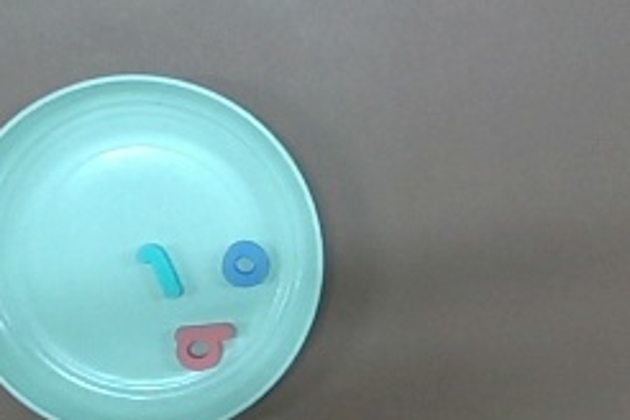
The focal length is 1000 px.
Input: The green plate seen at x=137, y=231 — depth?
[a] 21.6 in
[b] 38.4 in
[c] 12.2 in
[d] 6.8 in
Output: [a]
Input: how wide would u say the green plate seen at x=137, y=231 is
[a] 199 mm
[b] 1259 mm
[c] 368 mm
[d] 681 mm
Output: [a]
